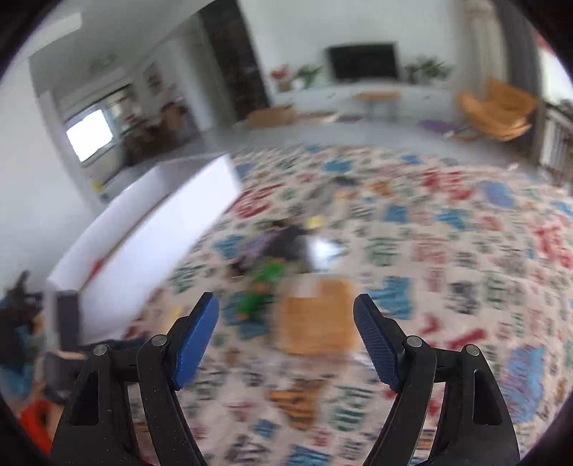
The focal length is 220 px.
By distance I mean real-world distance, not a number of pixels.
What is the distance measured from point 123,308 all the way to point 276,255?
0.263 m

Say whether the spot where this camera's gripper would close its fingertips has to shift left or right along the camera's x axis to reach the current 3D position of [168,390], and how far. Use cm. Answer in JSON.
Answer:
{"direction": "left", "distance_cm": 3.4}

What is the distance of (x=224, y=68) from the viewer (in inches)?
102.18

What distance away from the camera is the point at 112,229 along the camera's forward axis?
18.42 inches

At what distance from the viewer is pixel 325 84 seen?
7.677ft

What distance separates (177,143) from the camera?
3555 mm

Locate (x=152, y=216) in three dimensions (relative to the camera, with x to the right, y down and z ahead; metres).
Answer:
(-0.206, -0.033, 0.303)

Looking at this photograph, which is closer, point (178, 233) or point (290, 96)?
point (178, 233)

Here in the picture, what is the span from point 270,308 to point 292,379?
0.301 feet

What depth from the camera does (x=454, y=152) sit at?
4.316ft

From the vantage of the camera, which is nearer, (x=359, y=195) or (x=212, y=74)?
(x=359, y=195)

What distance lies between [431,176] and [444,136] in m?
1.884

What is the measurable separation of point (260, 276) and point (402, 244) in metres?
0.197

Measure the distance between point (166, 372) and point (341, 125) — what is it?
253.7 centimetres

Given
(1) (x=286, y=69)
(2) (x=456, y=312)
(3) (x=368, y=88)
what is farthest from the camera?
(1) (x=286, y=69)

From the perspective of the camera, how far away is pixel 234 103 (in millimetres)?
3009

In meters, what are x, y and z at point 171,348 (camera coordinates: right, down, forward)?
(-0.041, 0.040, 0.065)

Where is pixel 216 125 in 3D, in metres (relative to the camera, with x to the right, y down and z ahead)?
(-1.371, -2.272, 3.944)

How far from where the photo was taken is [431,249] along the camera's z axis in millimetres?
249

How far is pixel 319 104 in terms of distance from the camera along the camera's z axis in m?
2.435

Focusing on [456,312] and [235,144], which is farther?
[235,144]

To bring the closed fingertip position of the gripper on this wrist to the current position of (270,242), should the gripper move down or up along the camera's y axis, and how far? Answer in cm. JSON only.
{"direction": "up", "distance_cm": 3.0}

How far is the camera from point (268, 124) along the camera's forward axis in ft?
8.781

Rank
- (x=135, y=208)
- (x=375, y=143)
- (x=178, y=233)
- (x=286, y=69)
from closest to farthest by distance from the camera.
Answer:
1. (x=178, y=233)
2. (x=135, y=208)
3. (x=375, y=143)
4. (x=286, y=69)

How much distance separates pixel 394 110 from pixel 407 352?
2756mm

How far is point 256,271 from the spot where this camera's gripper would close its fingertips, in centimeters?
18.1

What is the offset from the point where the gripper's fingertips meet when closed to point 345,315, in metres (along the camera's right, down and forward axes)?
(0.053, 0.032, 0.050)
